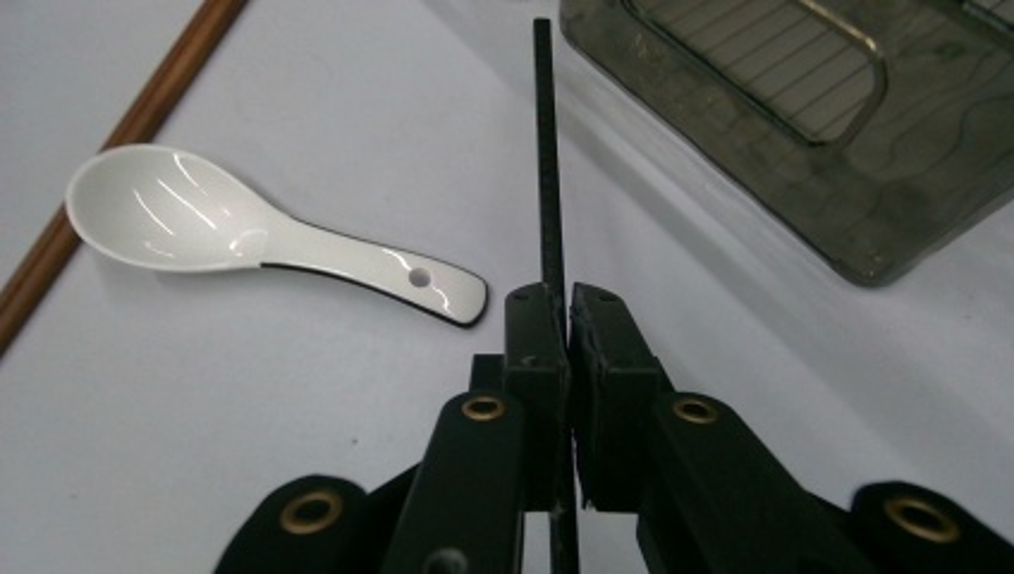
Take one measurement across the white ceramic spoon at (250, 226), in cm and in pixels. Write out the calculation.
Actual size ≈ 12.4 cm
Edge pixels: (68, 190), (462, 269)
Apparent size = √((462 - 68)² + (269 - 190)²) = 402 px
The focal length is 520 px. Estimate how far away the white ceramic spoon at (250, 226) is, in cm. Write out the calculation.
Depth = focal length × actual size / apparent size = 520 × 12.4 / 402 = 16.0 cm
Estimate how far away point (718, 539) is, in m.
0.051
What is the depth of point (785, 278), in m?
0.155
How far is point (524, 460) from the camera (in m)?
0.064
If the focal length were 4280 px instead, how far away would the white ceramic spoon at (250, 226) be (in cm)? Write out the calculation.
Depth = focal length × actual size / apparent size = 4280 × 12.4 / 402 = 132.0 cm
